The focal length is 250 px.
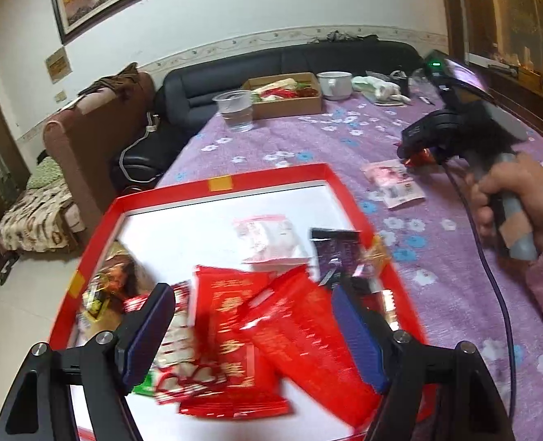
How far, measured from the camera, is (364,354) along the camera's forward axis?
7.5 cm

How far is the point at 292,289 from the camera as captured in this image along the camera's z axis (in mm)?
144

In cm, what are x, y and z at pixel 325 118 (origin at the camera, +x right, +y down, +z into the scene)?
(11.2, -20.6, 47.4)

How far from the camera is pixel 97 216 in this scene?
1.15 m

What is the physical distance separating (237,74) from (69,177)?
3.798ft

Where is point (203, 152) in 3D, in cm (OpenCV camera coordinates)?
(-11.6, -11.6, 40.8)

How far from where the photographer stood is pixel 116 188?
4.025 ft

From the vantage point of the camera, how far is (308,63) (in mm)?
1329

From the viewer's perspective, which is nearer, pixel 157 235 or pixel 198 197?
pixel 157 235

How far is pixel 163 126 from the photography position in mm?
1426

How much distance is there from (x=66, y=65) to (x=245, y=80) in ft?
5.67

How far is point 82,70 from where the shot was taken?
4.675ft

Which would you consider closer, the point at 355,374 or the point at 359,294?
the point at 355,374

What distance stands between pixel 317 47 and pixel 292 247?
1610 mm

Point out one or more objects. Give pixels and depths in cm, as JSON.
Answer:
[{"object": "red tray", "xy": [225, 186], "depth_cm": 28.5}]

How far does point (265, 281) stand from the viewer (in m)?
0.18

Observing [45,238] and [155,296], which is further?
[45,238]

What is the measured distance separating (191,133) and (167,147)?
0.802ft
